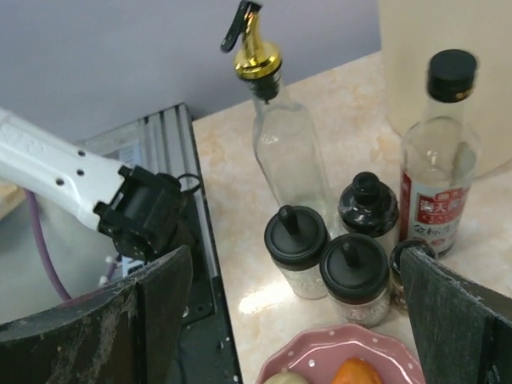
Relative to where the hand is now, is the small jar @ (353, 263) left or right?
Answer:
Right
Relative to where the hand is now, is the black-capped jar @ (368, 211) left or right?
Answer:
Right
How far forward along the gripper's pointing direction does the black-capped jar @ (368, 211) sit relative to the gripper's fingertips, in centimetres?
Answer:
13.9 centimetres
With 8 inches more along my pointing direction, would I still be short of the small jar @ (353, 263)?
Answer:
No
